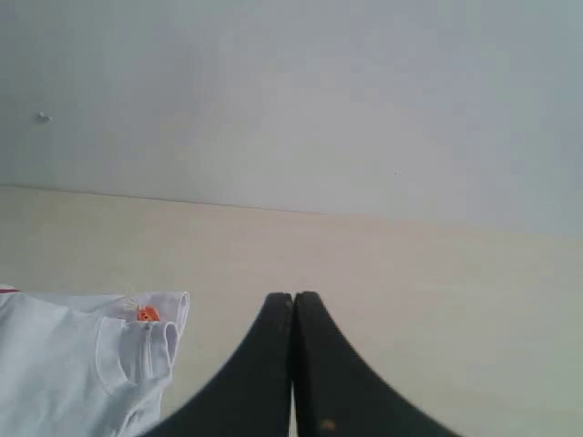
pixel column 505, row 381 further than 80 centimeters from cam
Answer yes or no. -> no
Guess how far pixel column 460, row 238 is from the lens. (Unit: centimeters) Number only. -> 68.4
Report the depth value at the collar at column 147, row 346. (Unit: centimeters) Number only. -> 40.9
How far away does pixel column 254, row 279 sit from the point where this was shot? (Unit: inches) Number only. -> 22.4
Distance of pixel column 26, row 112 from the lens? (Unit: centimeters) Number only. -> 74.0
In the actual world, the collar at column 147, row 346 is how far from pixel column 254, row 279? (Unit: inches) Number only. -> 7.2
